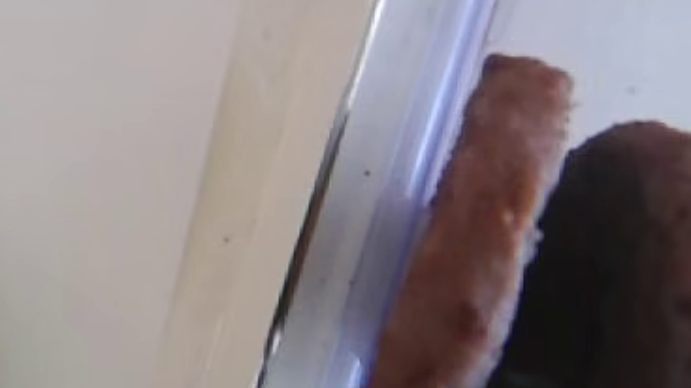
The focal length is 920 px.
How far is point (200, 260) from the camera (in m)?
0.221
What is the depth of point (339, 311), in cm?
22.6
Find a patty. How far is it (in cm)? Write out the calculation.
Position in the image: (452, 311)
Edges: (404, 282), (508, 321)
Size in pixels = sqrt((508 - 404)^2 + (321 - 282)^2) = 111 px
True size: about 1.5 cm
Depth = focal length * true size / size in pixels = 920 * 1.5 / 111 = 12.4 cm
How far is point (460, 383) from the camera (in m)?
0.131
